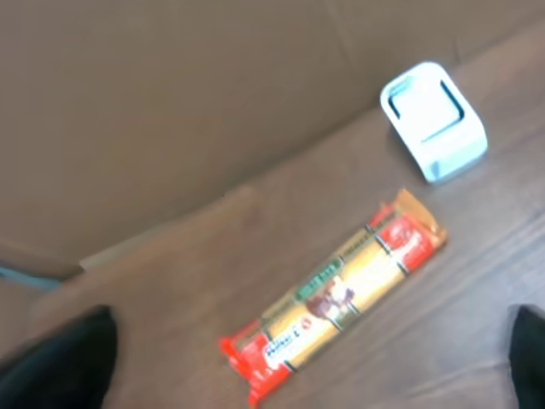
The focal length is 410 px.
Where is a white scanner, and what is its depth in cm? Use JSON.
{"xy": [434, 119], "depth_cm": 50.6}
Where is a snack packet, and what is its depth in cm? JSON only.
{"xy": [331, 296], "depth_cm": 51.6}
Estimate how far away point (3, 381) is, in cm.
6.3
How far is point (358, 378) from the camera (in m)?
0.48
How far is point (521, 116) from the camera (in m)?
0.54
